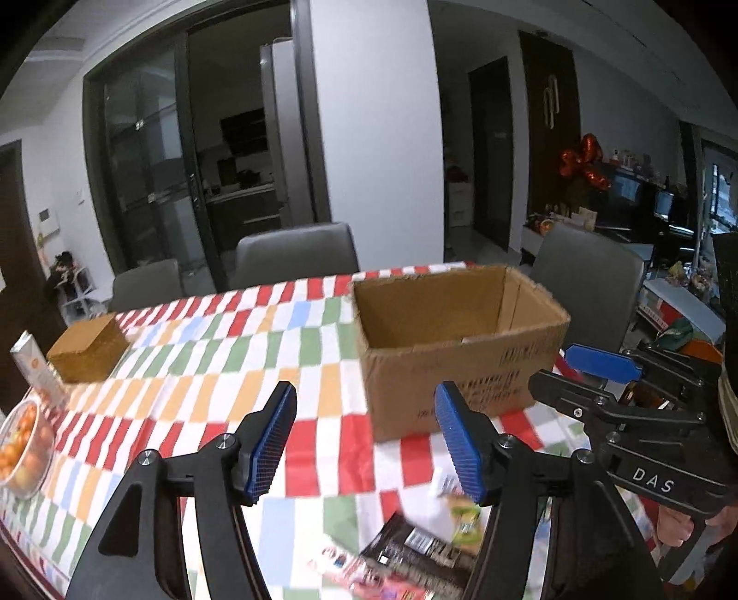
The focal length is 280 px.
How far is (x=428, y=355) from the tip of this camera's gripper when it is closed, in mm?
129

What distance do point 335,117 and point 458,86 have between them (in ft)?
9.48

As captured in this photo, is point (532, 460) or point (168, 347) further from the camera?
point (168, 347)

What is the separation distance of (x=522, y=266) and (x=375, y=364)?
266.3cm

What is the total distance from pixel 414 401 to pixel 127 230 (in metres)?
2.07

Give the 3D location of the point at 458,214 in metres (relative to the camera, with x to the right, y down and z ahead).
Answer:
(1.205, -1.296, 3.398)

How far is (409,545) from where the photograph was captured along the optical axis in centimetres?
20.2

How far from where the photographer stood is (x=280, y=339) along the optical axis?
1.719 ft

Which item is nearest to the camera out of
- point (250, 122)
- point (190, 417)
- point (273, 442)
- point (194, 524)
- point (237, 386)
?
point (273, 442)

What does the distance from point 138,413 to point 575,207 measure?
317.9cm

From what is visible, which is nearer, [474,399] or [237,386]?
[474,399]

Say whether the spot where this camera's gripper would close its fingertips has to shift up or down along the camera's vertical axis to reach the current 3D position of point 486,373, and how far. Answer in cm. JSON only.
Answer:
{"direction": "down", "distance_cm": 2.6}

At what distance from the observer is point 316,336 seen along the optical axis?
1.728ft

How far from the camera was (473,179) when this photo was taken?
310.2 centimetres

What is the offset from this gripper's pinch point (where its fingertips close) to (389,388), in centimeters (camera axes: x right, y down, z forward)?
(2.4, 3.6, 13.4)

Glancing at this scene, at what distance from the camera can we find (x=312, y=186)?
4.311ft

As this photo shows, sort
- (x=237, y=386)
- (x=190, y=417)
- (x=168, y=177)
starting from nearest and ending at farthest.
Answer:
(x=190, y=417)
(x=237, y=386)
(x=168, y=177)

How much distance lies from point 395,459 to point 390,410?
75 mm

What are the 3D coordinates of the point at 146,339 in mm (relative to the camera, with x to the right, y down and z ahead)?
(-557, 65, 561)

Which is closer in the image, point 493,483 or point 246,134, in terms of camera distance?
point 493,483

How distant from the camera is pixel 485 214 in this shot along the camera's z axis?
3.09 metres

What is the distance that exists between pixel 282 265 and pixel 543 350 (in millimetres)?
730

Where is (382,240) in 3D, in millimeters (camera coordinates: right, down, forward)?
(88, -394, 1489)

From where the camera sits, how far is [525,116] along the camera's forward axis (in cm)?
174.8

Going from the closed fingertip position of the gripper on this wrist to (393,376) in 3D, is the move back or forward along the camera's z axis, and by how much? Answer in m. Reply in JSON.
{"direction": "forward", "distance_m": 0.126}

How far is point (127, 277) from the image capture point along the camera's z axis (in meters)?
0.74

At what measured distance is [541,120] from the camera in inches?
65.71
